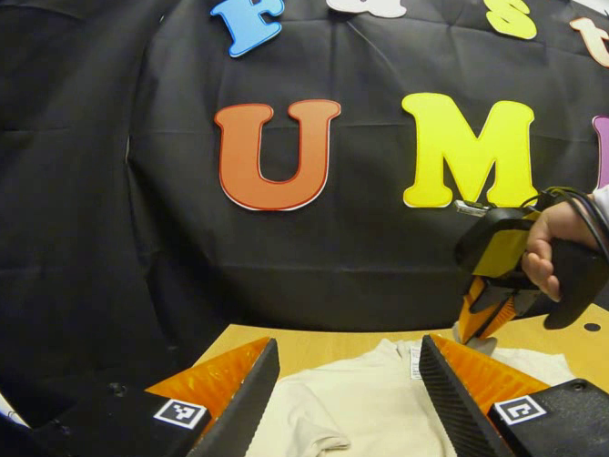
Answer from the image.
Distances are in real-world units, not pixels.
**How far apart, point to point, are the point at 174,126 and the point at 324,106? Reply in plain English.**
I'd say 399 millimetres.

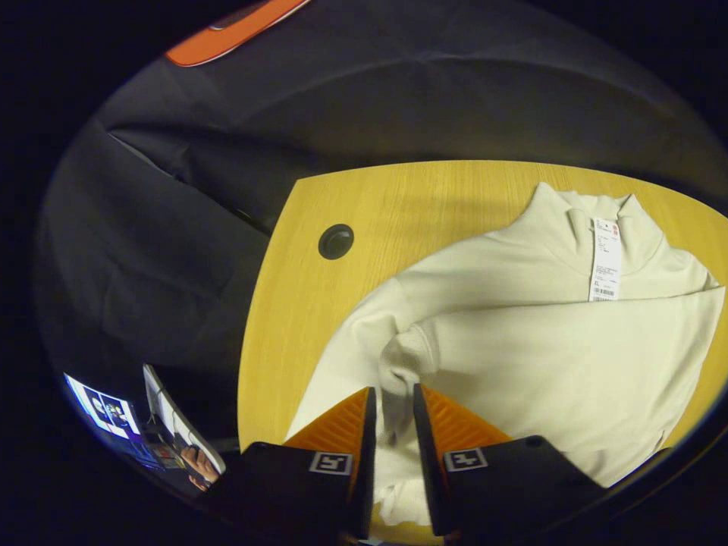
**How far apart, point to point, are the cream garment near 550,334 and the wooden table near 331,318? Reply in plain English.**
I'd say 260 millimetres.

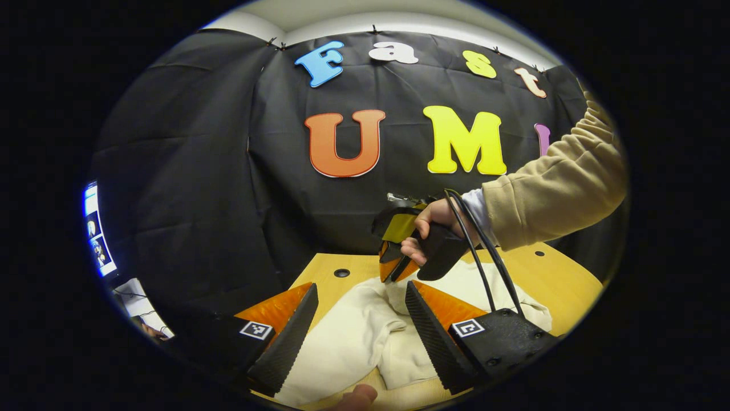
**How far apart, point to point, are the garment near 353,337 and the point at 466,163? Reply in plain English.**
I'd say 683 millimetres.

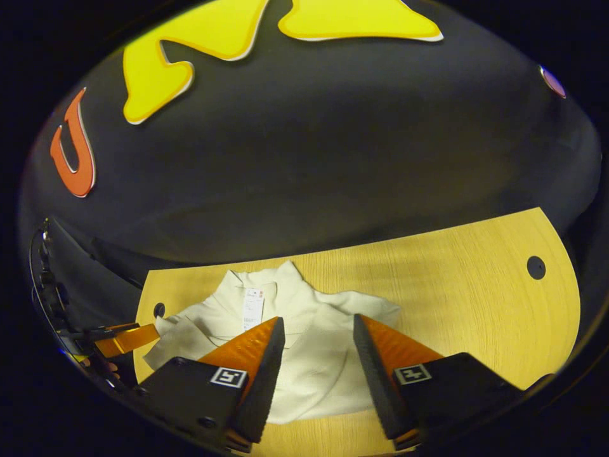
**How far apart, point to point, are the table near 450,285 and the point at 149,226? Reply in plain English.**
I'd say 574 millimetres.

